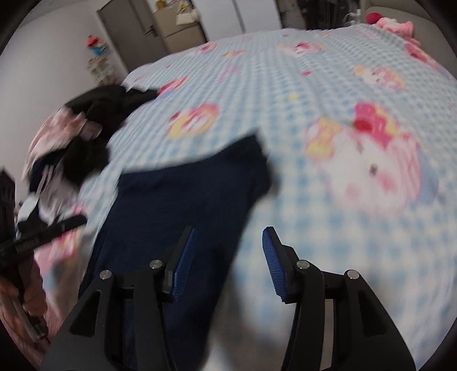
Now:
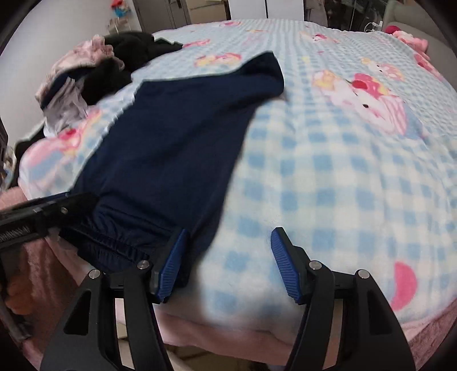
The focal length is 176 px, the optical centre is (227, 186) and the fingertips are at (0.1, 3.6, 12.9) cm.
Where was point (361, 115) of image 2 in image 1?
[367, 201]
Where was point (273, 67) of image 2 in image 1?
[257, 152]
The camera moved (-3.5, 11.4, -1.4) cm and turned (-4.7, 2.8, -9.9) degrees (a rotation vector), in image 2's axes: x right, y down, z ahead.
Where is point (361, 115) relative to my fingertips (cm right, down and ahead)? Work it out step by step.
In image 1: (367, 201)
Lens distortion: too large to triangulate
Estimated depth ~ 15.2 cm
Right of the camera ~ 15.9 cm
Down from the camera ~ -8.5 cm
From the fingertips = (right, down, depth) - fingertips = (15.9, -8.5, 15.2) - (0.1, 3.6, 12.9) = (15.8, -12.1, 2.3) cm
Between the fingers? no
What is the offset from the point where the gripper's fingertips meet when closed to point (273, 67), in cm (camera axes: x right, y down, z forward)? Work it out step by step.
In image 1: (257, 152)
Lens distortion: too large to triangulate
Estimated depth ~ 18.1 cm
Right of the camera ~ 5.9 cm
Down from the camera ~ -15.1 cm
From the fingertips = (right, down, depth) - fingertips = (5.9, -15.1, 18.1) - (0.1, 3.6, 12.9) = (5.8, -18.7, 5.2) cm
Between the fingers? no
